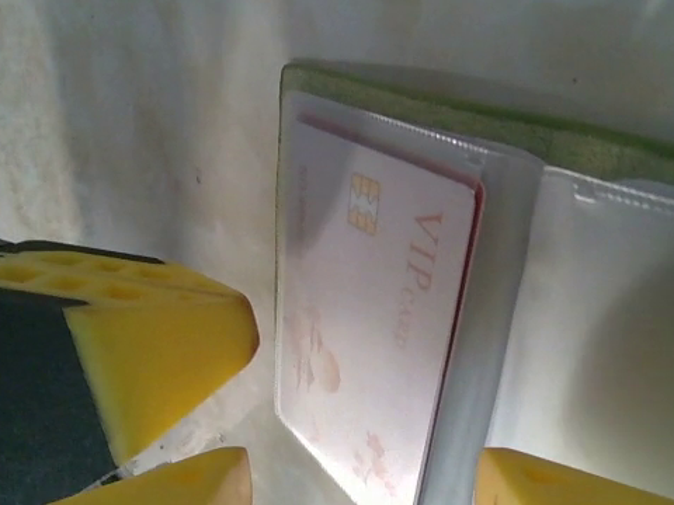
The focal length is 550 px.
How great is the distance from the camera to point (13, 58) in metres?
0.32

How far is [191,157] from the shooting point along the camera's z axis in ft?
0.61

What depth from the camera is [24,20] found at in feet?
0.93

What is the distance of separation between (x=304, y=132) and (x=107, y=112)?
0.14m

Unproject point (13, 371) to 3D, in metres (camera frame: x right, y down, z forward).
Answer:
(-0.065, 0.024, 0.112)

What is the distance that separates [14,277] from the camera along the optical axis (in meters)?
0.13

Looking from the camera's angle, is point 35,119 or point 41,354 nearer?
point 41,354

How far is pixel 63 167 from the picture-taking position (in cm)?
29.3

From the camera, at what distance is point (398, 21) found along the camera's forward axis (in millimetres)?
110

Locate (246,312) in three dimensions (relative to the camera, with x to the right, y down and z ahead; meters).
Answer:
(-0.022, 0.014, 0.133)

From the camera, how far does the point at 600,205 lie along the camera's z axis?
0.08 metres

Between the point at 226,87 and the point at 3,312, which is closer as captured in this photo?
the point at 3,312

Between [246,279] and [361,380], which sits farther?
[246,279]

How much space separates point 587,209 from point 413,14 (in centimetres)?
5.1

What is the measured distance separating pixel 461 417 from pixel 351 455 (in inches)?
1.59

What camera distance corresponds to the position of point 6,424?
0.374 feet

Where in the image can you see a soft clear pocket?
(509,289)

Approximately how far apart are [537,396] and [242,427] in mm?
136
